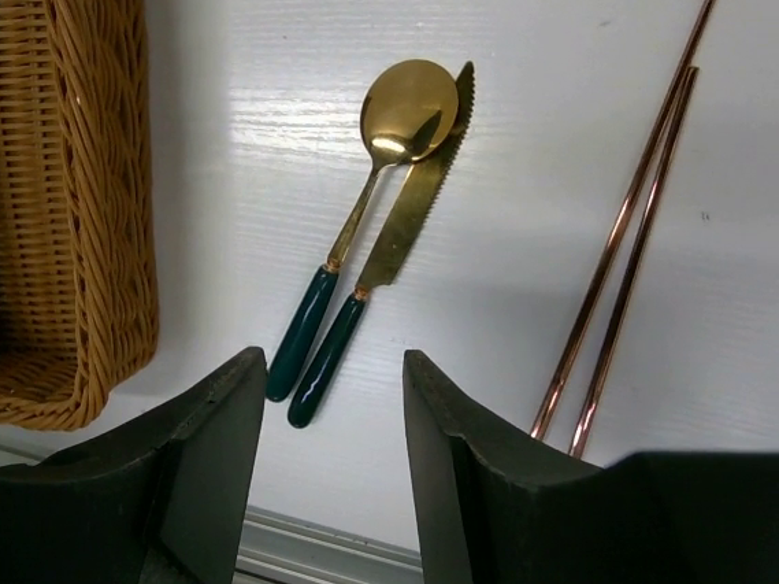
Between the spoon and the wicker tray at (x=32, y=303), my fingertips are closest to the spoon.
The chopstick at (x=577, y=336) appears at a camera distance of 239 mm.
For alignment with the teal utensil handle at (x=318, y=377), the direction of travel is left.
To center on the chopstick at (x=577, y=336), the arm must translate right.
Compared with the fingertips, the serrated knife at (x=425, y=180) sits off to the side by 37 mm right.
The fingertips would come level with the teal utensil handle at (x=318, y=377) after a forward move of 63 mm.
